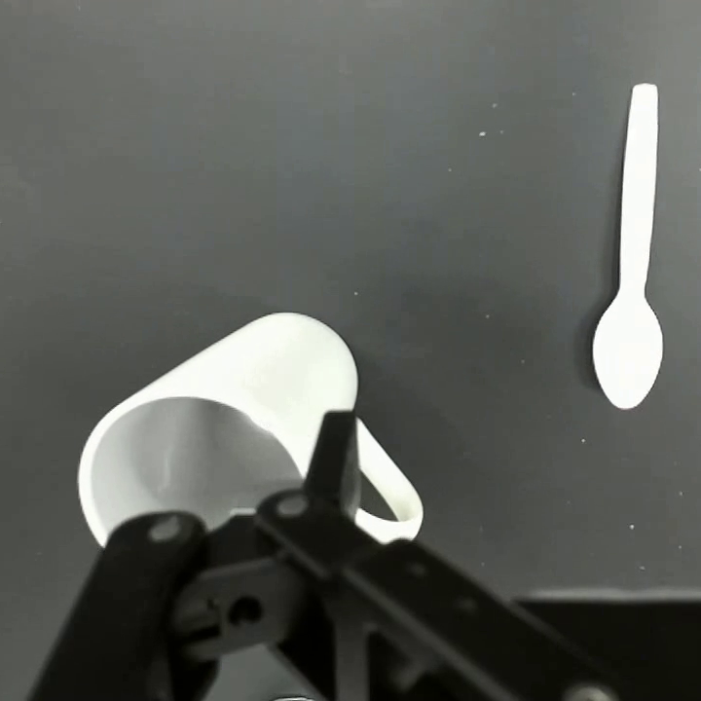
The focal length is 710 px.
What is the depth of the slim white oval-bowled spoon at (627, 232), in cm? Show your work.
True span ≈ 13.2 cm
Endpoints: (627, 124), (627, 409)
Span in the image = 409 - 124 = 285 px
Distance = focal length × true span / span in the image = 710 × 13.2 / 285 = 32.9 cm
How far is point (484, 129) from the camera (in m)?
0.32
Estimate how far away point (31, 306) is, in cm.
37.2
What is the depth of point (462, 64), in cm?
31.5
